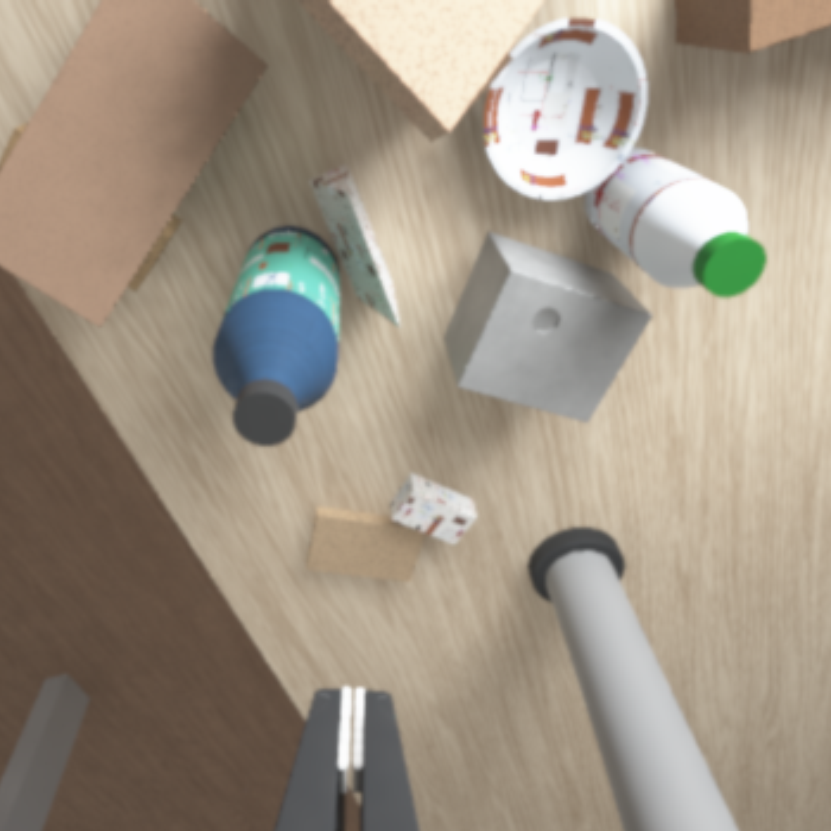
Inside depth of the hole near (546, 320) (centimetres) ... 0.4
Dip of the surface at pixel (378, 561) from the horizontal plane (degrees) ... 0
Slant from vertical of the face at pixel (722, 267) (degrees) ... 89
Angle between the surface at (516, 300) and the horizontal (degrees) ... 1
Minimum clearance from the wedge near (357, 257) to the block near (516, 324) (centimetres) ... 5.1
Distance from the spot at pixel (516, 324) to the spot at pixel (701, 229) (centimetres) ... 11.6
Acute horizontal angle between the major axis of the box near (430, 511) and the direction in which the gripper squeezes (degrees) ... 26
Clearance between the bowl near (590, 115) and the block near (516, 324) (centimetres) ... 3.5
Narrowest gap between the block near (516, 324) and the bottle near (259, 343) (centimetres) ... 8.9
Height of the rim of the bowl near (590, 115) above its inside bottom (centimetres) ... 2.5
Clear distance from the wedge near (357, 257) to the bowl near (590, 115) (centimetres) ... 8.5
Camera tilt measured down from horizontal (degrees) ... 58
